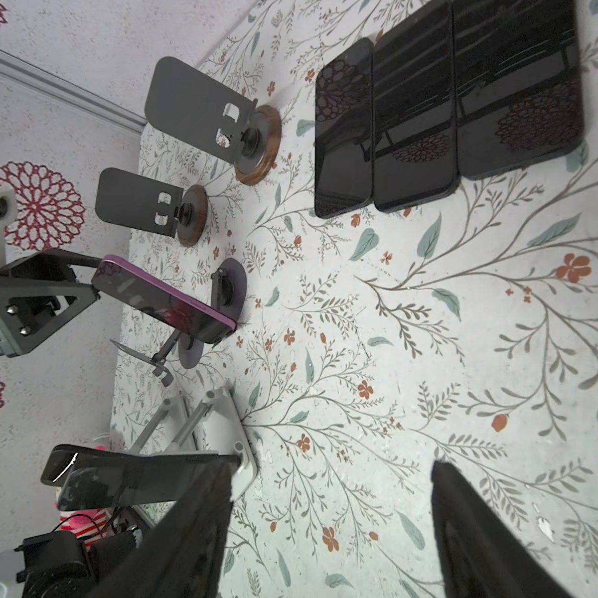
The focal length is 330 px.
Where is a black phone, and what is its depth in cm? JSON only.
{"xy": [342, 100], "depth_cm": 32.1}
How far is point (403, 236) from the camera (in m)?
0.27
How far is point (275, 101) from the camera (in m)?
0.41
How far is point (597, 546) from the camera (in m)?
0.17
